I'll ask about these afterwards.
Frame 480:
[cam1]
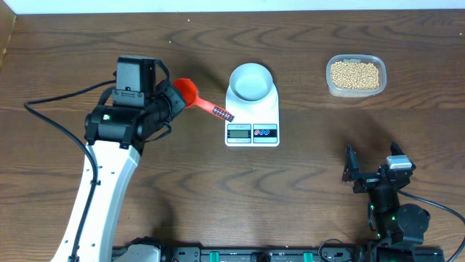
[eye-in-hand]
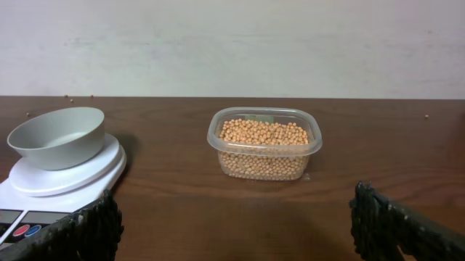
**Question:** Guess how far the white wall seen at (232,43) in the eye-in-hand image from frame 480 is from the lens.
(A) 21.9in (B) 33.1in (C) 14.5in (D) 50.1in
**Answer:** A

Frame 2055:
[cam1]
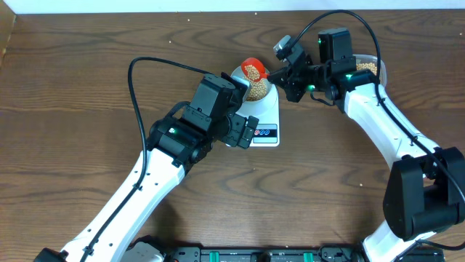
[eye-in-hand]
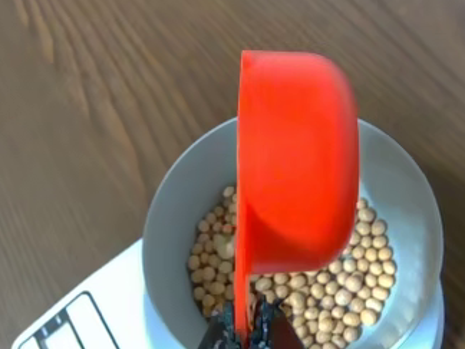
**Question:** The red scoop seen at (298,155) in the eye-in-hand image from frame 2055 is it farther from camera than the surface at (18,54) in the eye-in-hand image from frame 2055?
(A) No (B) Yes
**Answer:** A

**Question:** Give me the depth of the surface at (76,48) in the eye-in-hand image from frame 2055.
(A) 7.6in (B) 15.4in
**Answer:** B

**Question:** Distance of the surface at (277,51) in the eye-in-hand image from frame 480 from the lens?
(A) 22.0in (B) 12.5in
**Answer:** A

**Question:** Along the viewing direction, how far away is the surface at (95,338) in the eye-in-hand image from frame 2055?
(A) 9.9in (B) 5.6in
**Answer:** A

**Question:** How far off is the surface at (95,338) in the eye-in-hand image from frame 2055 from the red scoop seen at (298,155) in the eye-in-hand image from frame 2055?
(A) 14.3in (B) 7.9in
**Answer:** B

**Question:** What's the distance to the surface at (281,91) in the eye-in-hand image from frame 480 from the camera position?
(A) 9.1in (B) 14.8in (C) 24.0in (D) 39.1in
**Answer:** C

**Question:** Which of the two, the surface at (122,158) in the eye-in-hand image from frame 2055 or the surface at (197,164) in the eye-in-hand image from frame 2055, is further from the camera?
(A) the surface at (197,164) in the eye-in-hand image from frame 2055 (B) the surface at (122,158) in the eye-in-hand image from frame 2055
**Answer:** B

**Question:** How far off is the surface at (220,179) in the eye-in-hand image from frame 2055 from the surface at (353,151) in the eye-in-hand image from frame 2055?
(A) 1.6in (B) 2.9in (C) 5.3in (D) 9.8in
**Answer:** C

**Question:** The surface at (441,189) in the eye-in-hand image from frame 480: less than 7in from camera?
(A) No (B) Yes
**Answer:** A

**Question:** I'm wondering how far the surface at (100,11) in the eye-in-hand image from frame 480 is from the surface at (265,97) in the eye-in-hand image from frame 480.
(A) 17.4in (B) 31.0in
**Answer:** A

